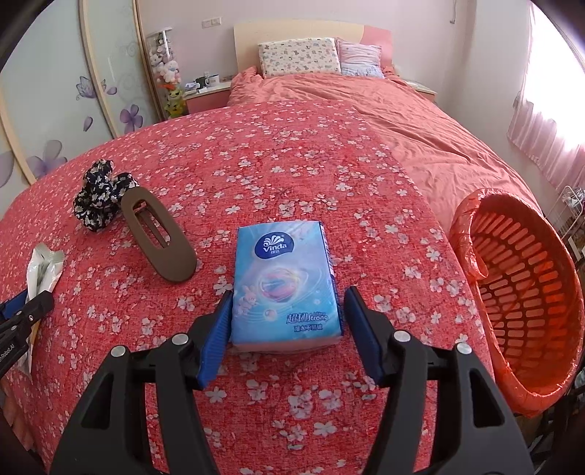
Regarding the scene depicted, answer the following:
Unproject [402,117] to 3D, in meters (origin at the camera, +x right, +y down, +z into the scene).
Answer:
(0.584, -0.642, 0.962)

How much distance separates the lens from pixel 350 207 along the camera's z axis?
174 millimetres

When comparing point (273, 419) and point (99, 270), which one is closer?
point (273, 419)

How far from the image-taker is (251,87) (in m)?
1.252

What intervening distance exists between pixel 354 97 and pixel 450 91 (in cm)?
207.6

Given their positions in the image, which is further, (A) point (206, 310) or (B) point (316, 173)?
(B) point (316, 173)

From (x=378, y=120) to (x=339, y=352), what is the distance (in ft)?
3.573

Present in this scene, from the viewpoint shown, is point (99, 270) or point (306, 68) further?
point (306, 68)

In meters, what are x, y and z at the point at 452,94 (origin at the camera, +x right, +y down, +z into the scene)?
(2.043, -1.843, 1.879)

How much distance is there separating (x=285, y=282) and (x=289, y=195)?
0.302 ft

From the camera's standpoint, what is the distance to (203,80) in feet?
5.077

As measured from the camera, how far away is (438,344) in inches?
4.08

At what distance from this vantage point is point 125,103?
116.3 cm

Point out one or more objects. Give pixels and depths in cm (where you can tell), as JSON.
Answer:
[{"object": "dark flowered scrunchie", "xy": [98, 193]}, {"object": "orange trash basket", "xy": [527, 292]}, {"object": "brown hair clip", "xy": [160, 234]}, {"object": "blue Vinda tissue pack", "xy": [285, 281], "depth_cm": 11.0}, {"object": "pink quilt", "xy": [420, 121], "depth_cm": 94.7}]

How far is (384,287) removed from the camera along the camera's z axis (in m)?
0.130

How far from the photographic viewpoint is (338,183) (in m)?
0.192

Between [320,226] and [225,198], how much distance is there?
94mm

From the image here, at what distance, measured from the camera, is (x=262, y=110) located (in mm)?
318
